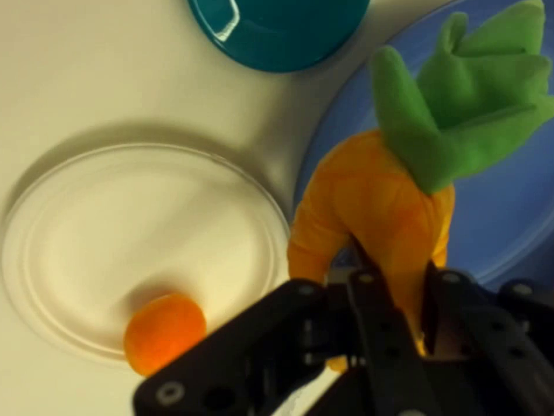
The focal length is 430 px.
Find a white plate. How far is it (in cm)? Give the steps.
Pixel: (119, 222)
Endpoints: (12, 302), (263, 189)
Size in the image = sqrt((263 - 12)^2 + (302 - 189)^2) = 275 px
Real size ≈ 17.7 cm
Distance = focal length * real size / size in the image = 430 * 17.7 / 275 = 27.7 cm
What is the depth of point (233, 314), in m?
0.32
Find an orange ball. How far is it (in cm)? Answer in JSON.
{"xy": [163, 331], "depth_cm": 27.6}
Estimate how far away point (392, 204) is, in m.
0.13
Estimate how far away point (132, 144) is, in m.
0.25
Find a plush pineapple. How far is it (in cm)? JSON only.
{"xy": [358, 188], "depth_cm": 13.9}
